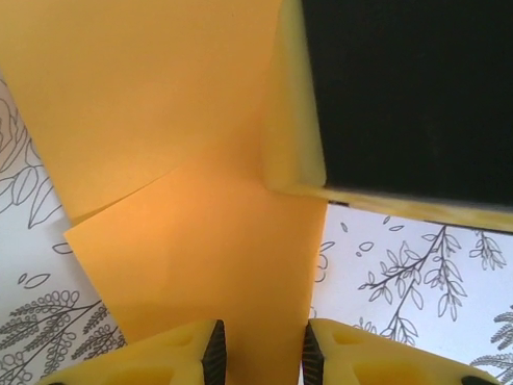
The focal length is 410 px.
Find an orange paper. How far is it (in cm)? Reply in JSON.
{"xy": [203, 245], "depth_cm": 10.7}
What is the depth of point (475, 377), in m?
0.063
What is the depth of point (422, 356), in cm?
7.0
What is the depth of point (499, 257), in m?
0.148
